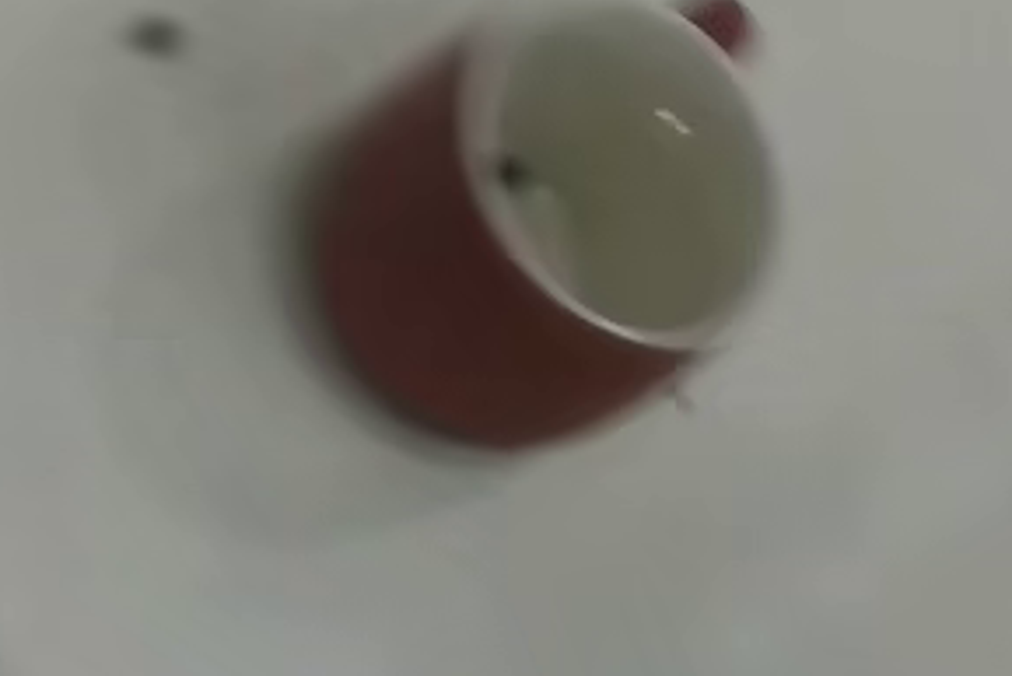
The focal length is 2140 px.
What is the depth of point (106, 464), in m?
0.471
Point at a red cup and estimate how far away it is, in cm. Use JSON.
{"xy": [544, 222], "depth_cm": 46.7}
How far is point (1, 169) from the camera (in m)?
0.472
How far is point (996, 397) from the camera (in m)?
0.607
